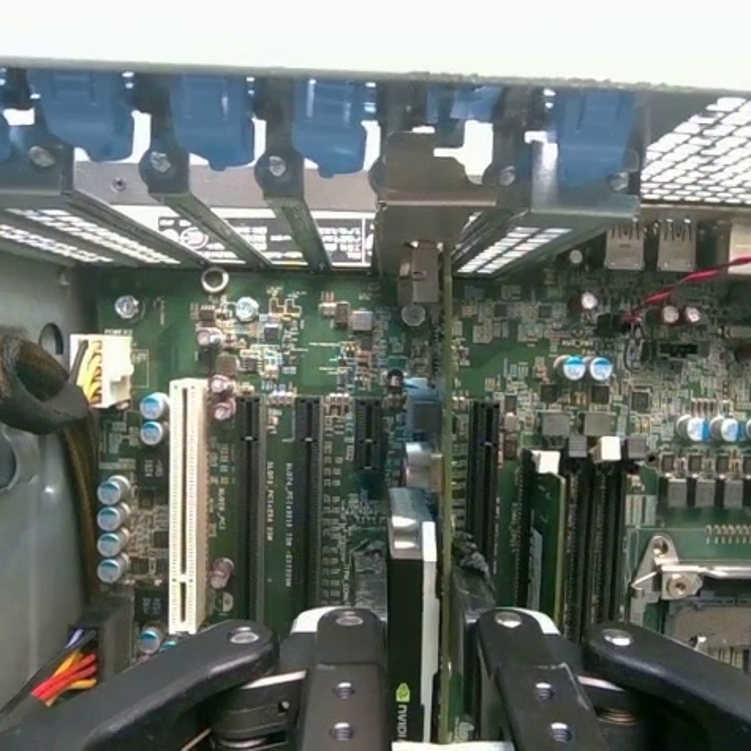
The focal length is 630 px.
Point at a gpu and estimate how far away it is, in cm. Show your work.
Position in the image: (416, 577)
Opposite edges: (387, 614), (438, 613)
Span in the image = sqrt((438 - 387)**2 + (614 - 613)**2) = 51 px
True span ~ 1.2 cm
Distance = focal length * true span / span in the image = 630 * 1.2 / 51 = 14.8 cm
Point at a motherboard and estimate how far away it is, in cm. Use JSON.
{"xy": [639, 388], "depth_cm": 22.4}
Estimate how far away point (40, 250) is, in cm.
17.6
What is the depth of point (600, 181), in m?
0.11
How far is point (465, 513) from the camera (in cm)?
22.2
